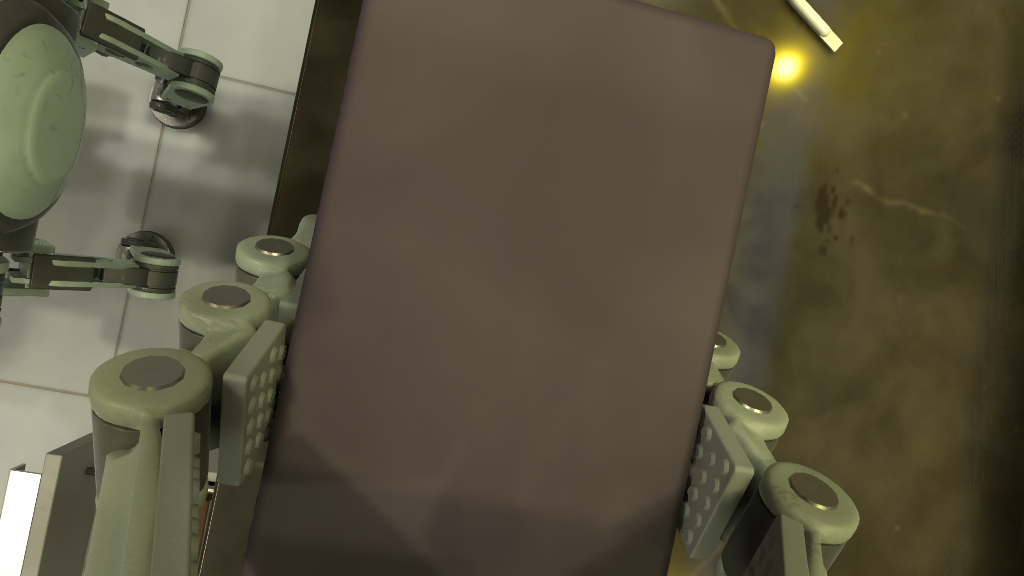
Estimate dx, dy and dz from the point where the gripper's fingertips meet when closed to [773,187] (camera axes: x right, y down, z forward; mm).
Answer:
(136, -57, 151)

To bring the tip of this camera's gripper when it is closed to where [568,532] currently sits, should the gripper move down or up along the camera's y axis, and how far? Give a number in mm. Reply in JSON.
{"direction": "down", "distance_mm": 36}

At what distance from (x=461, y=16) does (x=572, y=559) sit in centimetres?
9.5

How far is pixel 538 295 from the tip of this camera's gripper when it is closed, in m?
0.047

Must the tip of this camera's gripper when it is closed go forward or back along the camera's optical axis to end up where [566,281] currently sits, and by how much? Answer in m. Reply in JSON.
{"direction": "back", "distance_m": 0.045}

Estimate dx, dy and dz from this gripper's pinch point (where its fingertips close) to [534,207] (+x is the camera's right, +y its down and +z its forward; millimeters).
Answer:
(9, -21, -46)

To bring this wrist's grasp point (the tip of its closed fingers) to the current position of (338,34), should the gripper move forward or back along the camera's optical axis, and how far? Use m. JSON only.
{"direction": "forward", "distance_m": 0.124}

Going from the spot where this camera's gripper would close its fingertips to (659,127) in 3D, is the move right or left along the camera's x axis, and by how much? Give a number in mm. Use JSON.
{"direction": "right", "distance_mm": 31}

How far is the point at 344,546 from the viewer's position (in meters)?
0.101

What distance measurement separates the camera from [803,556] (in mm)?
84

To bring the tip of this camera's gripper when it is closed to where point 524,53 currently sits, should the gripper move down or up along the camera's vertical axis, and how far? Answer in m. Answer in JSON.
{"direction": "up", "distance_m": 0.047}

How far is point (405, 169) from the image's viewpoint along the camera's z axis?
0.330ft

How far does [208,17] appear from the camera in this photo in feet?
3.528

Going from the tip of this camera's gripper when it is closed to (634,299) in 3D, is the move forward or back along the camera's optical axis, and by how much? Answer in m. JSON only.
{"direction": "back", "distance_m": 0.043}

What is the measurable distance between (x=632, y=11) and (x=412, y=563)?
0.336ft

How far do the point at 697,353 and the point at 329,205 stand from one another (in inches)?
2.71

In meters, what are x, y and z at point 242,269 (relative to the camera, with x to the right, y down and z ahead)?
(-0.055, -0.004, 0.124)

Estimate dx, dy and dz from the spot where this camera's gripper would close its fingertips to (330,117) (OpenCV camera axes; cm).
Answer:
(-7.7, -8.4, 12.5)

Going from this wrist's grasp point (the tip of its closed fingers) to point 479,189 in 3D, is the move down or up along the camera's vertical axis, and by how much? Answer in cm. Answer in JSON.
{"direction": "up", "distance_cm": 2.4}

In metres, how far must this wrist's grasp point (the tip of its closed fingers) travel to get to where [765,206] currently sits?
0.206
